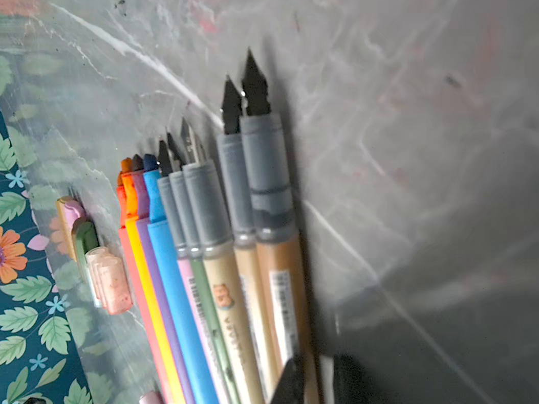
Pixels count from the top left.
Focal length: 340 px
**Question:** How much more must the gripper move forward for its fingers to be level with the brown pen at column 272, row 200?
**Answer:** About 1.6 centimeters.

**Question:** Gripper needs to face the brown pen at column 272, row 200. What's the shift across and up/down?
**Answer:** Left by 1.0 centimeters, up by 4.3 centimeters.

